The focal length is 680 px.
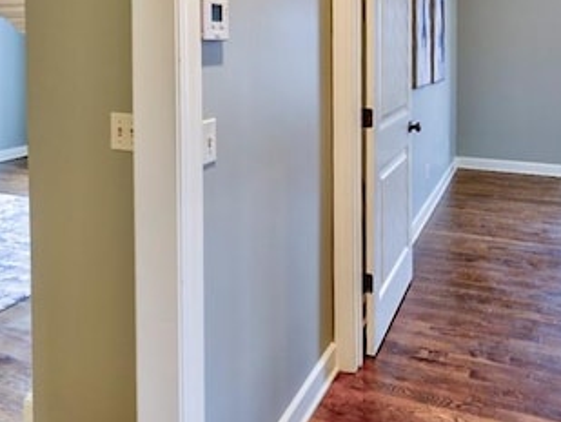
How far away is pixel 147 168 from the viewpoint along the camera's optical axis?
1568mm

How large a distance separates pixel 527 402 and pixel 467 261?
1.89m

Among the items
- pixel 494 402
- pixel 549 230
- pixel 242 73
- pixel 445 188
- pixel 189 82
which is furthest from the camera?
pixel 445 188

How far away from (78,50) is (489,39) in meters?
7.07

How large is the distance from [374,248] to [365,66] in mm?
798

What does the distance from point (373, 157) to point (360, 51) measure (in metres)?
0.46

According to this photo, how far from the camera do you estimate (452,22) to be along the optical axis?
7.74m

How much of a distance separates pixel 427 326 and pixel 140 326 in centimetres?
218

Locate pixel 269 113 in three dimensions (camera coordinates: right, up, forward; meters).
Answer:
(-0.04, 0.30, 2.11)

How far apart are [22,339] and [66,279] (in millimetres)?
1298

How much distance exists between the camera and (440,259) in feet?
15.3

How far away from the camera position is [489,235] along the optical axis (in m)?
5.32

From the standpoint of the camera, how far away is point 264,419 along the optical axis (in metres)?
2.19

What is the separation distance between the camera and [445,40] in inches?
270

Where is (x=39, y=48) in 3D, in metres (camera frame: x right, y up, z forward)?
(-0.71, 0.48, 1.92)

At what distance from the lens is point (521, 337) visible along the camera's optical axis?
3435mm

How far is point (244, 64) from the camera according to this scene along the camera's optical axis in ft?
6.22

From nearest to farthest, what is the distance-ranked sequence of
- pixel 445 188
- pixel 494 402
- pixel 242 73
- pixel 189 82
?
pixel 189 82 < pixel 242 73 < pixel 494 402 < pixel 445 188

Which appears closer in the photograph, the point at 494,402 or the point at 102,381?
the point at 102,381

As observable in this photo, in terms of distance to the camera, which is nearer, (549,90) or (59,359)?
(59,359)

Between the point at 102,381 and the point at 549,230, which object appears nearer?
the point at 102,381

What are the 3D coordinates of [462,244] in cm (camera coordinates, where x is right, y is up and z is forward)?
(125, -22, 504)

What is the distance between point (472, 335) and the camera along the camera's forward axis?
3441mm
